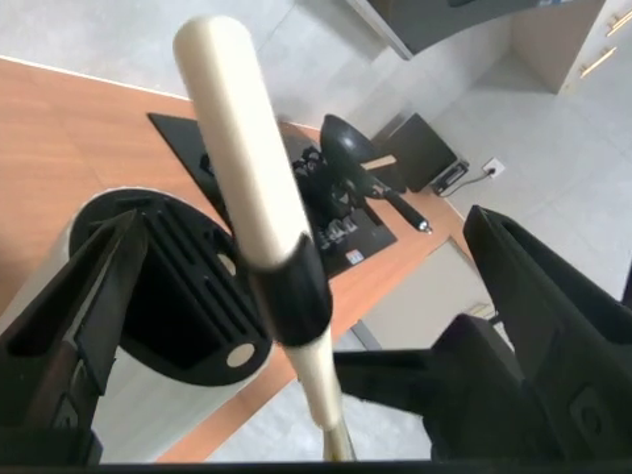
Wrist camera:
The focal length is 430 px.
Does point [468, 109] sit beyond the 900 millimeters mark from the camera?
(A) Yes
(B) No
(A) Yes
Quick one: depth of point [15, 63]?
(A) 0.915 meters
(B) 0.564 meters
(B) 0.564 meters
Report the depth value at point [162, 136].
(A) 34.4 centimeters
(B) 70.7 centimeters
(B) 70.7 centimeters
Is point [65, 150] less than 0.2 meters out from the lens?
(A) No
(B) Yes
(A) No
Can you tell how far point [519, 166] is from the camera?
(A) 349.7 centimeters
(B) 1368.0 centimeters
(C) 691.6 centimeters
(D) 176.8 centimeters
(D) 176.8 centimeters
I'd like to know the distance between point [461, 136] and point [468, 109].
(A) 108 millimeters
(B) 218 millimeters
(A) 108 millimeters
